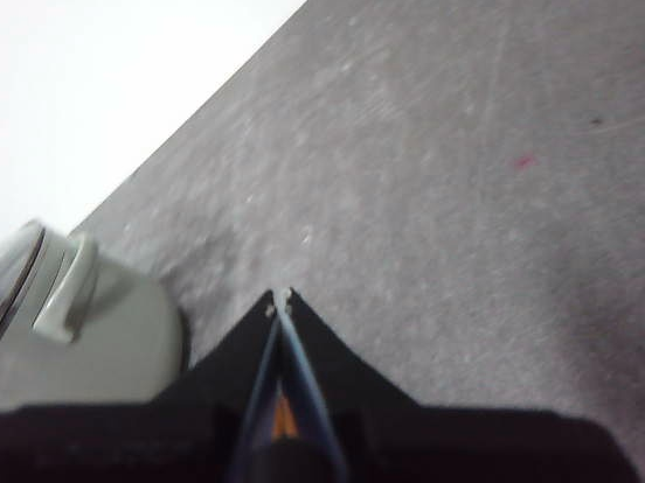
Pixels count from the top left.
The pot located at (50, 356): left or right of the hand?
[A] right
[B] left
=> [B] left
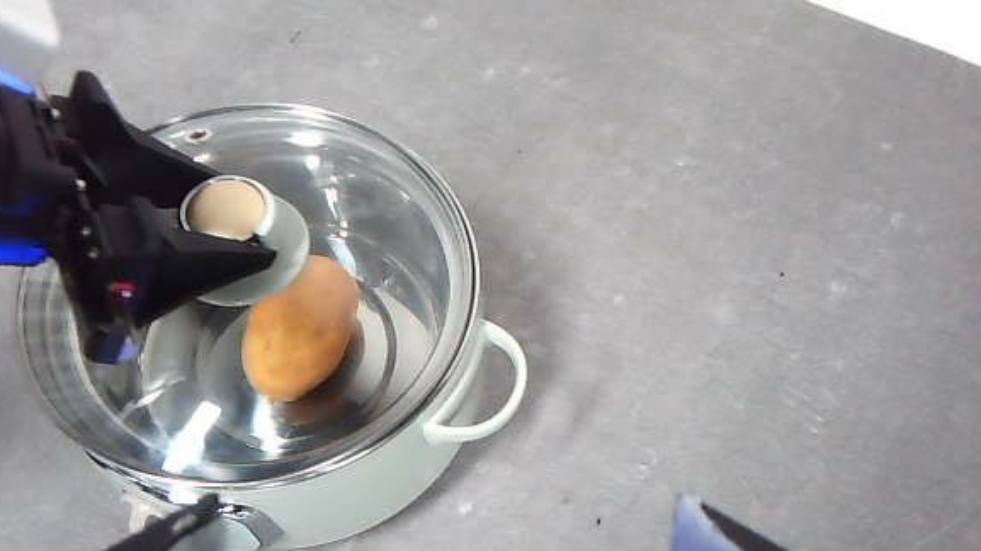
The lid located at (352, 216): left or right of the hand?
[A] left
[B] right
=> [A] left
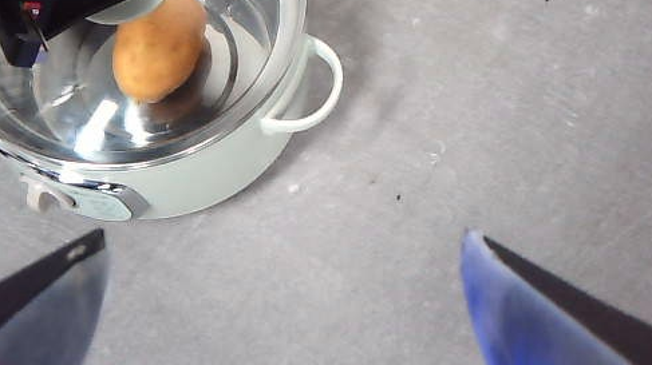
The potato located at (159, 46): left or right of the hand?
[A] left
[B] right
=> [A] left
